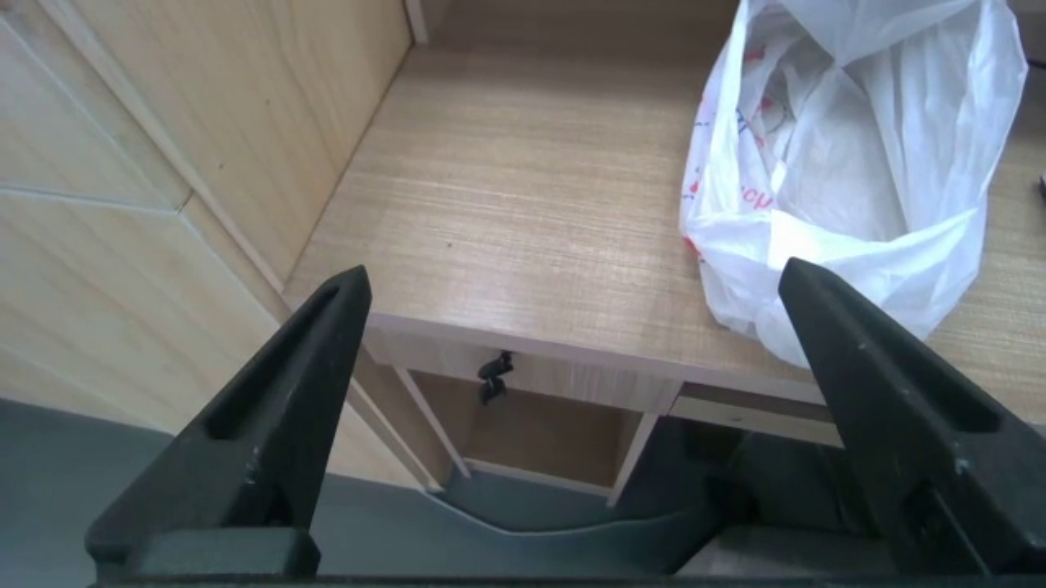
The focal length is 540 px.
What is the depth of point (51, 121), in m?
0.263
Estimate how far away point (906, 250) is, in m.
0.266
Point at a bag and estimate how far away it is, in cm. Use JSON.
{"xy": [850, 180], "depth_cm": 43.4}
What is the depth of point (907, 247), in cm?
26.7
